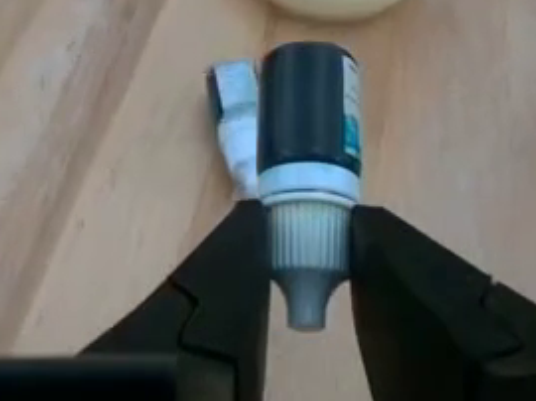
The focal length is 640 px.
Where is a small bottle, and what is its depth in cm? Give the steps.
Location: (308, 96)
Edge pixels: (309, 42), (309, 330)
Size in the image = 330 - 42 = 288 px
Real size ~ 5.2 cm
Depth = focal length * real size / size in the image = 640 * 5.2 / 288 = 11.6 cm
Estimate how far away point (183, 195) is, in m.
0.212
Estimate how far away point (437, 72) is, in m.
0.254
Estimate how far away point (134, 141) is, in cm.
22.2
